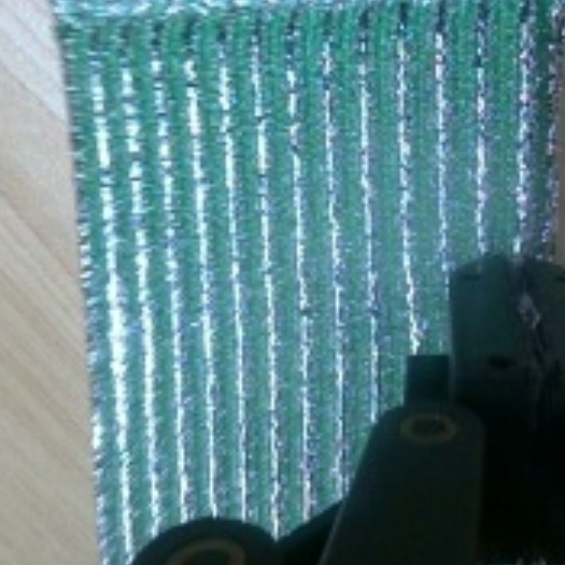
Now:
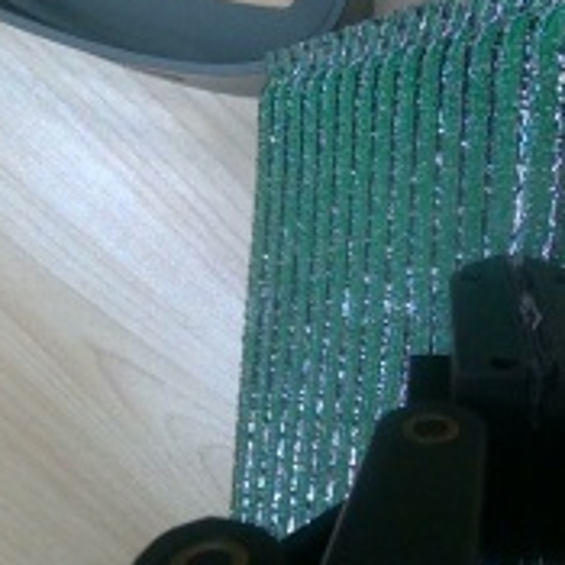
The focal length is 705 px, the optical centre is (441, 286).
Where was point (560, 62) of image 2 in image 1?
moved
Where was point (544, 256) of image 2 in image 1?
moved
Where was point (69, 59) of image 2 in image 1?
out of view
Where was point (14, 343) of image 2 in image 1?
out of view
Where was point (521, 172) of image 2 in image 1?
moved
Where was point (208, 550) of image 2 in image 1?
on the gripper
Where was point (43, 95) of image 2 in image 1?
out of view
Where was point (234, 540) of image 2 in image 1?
on the gripper
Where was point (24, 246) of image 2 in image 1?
[7, 61]
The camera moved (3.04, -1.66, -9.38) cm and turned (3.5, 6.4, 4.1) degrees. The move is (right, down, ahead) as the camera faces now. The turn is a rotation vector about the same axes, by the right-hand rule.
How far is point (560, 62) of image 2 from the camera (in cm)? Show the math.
Match in image 1: it moved, so can't triangulate
Depth ~ 11.0 cm
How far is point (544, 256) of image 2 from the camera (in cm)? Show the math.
Match in image 1: it moved, so can't triangulate
Depth ~ 11.5 cm
